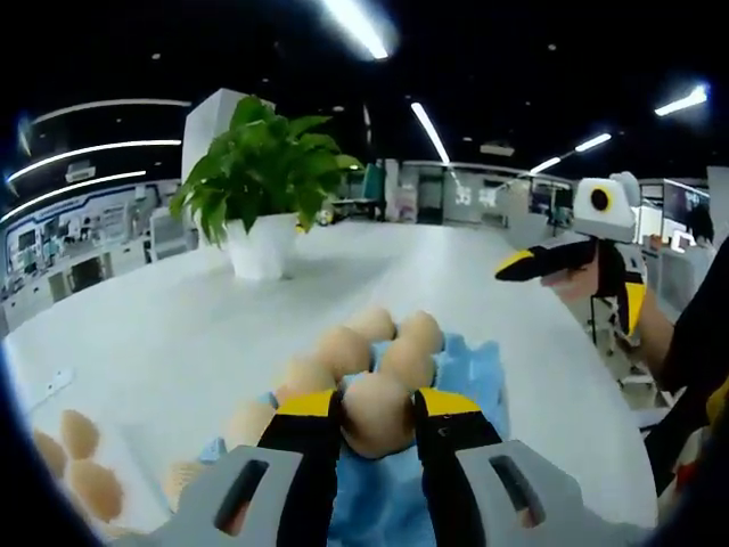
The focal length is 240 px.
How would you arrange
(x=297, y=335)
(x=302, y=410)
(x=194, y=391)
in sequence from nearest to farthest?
1. (x=302, y=410)
2. (x=194, y=391)
3. (x=297, y=335)

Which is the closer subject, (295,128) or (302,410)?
(302,410)

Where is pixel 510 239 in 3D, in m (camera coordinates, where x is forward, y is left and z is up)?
(0.953, -0.621, 0.171)

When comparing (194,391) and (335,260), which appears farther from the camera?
(335,260)

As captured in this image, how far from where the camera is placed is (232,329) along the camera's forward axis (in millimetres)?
269

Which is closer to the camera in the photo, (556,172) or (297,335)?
(297,335)

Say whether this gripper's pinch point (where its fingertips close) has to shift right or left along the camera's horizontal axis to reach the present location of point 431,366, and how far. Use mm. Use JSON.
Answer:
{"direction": "right", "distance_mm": 44}

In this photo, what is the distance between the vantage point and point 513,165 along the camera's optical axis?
14.746 ft

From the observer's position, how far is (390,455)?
9.6 centimetres

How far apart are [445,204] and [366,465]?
230.40 inches

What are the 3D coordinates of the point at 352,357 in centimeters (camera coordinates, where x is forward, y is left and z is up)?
(16.4, 1.4, -5.6)

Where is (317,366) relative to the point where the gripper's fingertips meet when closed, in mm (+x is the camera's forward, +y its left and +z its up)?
(16, 32, -4)

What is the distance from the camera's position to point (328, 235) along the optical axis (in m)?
1.03

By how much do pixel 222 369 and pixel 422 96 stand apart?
415.6cm

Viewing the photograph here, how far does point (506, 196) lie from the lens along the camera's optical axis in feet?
15.71

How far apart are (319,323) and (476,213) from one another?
568.9 cm

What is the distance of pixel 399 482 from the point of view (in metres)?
0.08

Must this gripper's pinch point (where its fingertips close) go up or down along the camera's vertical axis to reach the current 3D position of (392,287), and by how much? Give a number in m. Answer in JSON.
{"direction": "up", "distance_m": 0.033}

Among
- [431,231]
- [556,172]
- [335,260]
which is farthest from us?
[556,172]

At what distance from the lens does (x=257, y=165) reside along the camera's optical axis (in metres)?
0.32

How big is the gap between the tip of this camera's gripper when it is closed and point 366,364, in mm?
45

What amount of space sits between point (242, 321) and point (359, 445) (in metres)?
0.26

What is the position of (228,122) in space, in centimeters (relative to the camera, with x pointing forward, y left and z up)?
(222.3, 185.6, 200.0)

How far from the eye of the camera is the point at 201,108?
6.968 ft

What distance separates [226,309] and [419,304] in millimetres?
298

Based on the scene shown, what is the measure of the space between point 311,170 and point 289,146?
0.06 metres

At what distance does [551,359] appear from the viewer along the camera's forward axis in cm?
20.5
